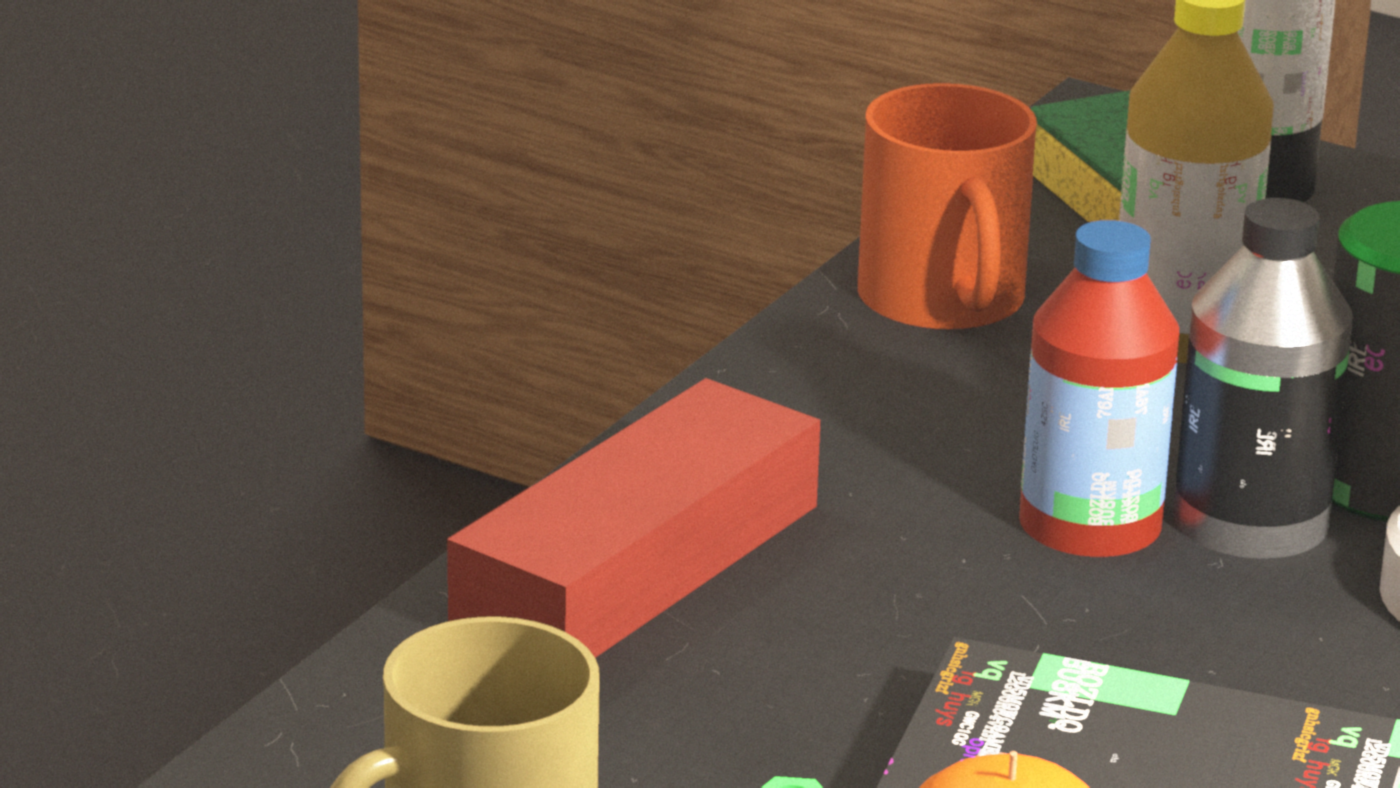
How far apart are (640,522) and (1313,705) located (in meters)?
0.275

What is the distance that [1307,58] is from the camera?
1.950 m

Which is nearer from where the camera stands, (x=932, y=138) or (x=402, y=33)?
(x=932, y=138)

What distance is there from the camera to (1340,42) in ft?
9.621

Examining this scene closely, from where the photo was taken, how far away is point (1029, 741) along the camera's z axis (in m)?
1.513

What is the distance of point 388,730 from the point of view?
1.378m

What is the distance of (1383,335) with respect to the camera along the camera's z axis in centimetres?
167.4

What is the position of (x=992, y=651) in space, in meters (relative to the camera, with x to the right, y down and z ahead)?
(0.112, 0.099, 1.568)

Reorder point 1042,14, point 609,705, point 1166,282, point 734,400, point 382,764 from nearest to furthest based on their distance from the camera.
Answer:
1. point 382,764
2. point 609,705
3. point 734,400
4. point 1166,282
5. point 1042,14

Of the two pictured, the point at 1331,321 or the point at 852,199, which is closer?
the point at 1331,321

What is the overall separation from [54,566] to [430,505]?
1.008 ft

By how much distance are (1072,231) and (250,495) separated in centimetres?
145.4

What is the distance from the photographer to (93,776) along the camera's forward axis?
2933 mm

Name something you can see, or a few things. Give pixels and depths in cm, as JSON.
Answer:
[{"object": "mug", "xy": [946, 205], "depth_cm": 183.4}]

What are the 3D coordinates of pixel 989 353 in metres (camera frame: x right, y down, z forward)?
(0.131, -0.018, 1.843)

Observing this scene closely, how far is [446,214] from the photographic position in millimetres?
3244

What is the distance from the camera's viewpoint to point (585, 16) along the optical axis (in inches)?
121.79

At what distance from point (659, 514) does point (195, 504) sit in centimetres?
170.4
